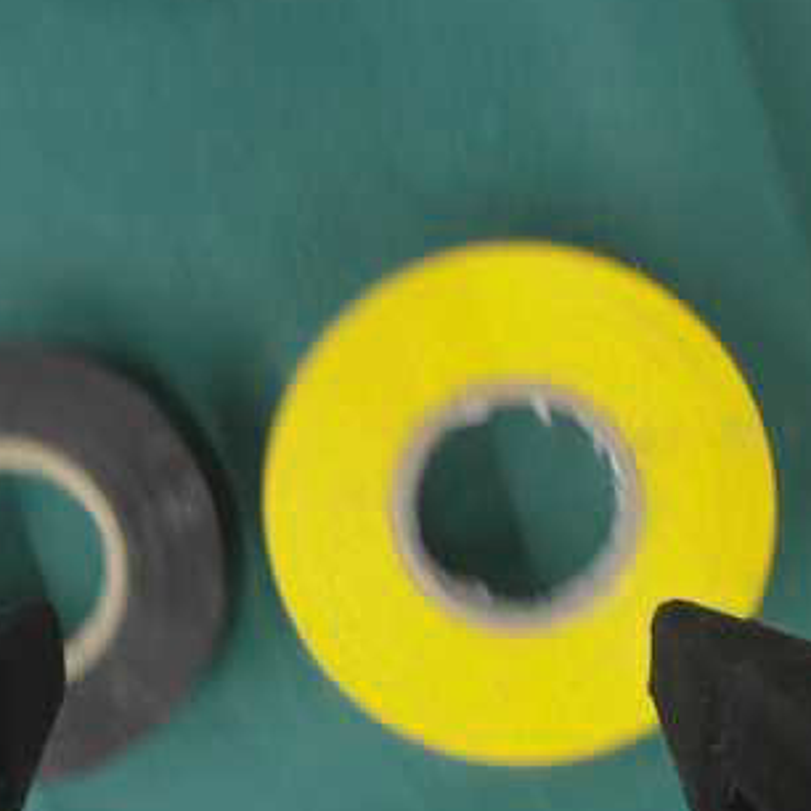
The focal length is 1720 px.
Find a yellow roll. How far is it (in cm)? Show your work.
Position in the image: (478, 329)
Opposite edges: (347, 691), (683, 305)
Apparent size = √((683 - 347)² + (691 - 305)²) = 512 px
Physical size ≈ 7.5 cm
Distance from the camera = focal length · physical size / apparent size = 1720 · 7.5 / 512 = 25.2 cm
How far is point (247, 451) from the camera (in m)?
0.271
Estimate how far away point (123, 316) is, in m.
0.269
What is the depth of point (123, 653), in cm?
26.1
